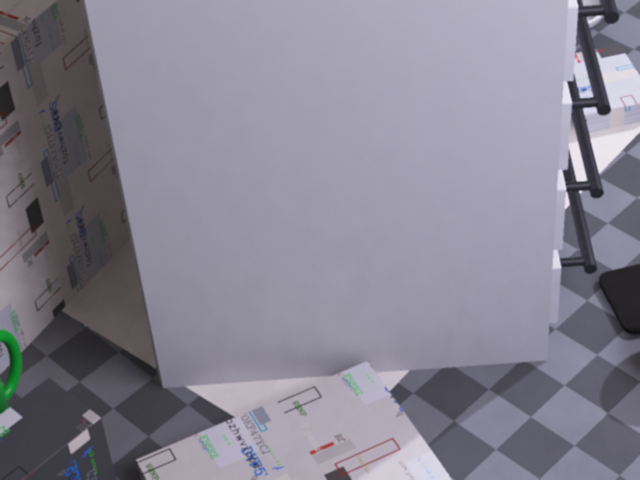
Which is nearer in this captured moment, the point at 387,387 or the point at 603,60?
the point at 387,387

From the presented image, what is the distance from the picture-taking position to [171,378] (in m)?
1.31

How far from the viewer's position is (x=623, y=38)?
63.46 inches

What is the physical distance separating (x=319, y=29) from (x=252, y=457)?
357 millimetres

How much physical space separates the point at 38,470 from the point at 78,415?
2.09 inches

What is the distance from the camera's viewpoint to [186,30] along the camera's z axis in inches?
41.84

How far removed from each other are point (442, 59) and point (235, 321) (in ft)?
0.98

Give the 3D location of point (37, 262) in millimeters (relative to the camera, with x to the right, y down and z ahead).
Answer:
(-237, 19, 1331)

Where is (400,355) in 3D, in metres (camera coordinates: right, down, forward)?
(0.066, 0.095, 1.303)

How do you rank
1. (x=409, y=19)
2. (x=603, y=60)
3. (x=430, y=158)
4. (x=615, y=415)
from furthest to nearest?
1. (x=603, y=60)
2. (x=615, y=415)
3. (x=430, y=158)
4. (x=409, y=19)

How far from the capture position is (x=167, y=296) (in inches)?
48.92

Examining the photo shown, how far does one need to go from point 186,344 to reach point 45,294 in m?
0.15

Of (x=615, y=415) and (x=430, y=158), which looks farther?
(x=615, y=415)

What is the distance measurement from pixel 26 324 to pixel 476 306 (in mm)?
383

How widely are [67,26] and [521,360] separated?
45.8cm

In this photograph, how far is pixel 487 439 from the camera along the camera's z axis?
1.26 m

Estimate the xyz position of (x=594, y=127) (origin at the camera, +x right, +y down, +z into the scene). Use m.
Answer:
(0.261, -0.107, 1.508)

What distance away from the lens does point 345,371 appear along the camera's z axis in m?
1.29

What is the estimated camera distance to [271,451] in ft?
4.07

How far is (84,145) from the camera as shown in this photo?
52.46 inches

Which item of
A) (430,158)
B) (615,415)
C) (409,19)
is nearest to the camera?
(409,19)

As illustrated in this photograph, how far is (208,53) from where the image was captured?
107.7cm

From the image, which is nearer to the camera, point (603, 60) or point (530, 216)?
point (530, 216)
